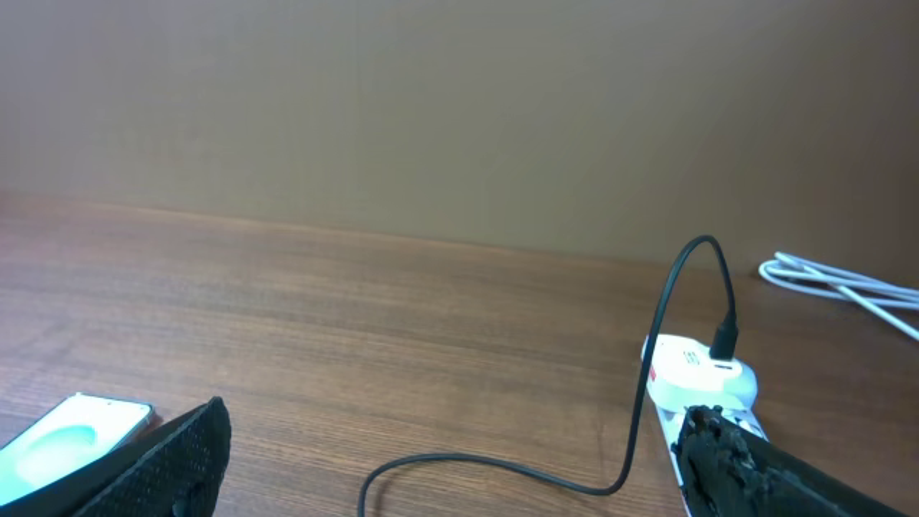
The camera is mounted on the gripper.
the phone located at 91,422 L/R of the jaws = left
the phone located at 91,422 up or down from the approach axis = down
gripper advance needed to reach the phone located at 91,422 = 0.166 m
